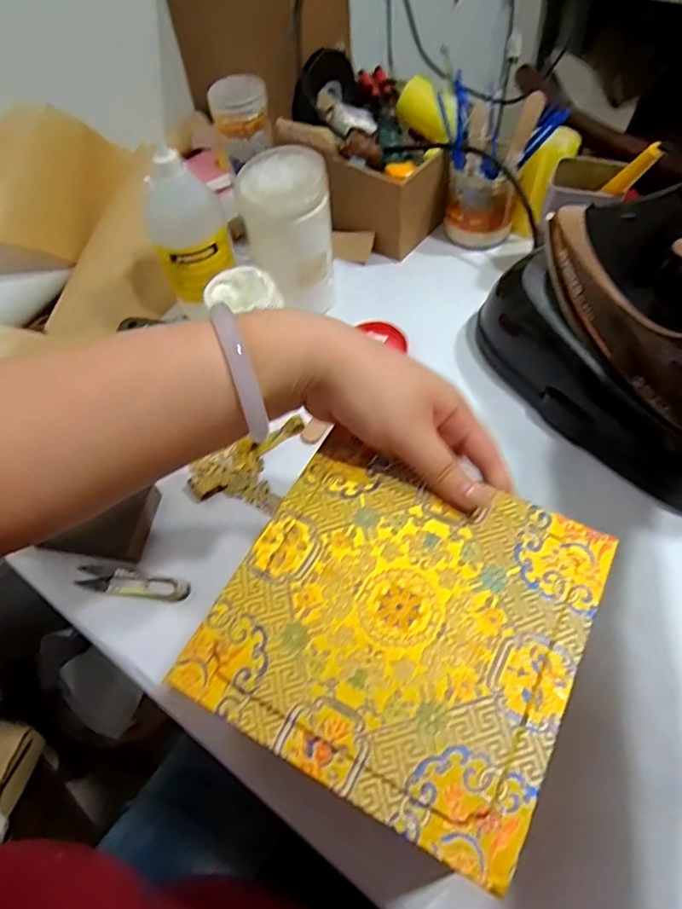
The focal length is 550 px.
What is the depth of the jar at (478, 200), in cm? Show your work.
Edges: (478, 170), (478, 250)
Physical size ~ 9.3 cm
Apparent size = 250 - 170 = 80 px
Distance = focal length * physical size / apparent size = 550 * 9.3 / 80 = 63.9 cm
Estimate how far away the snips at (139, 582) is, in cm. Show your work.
Edges: (77, 569), (190, 587)
Physical size ~ 9.6 cm
Apparent size = sqrt((190 - 77)**2 + (587 - 569)**2) = 114 px
Distance = focal length * physical size / apparent size = 550 * 9.6 / 114 = 46.3 cm
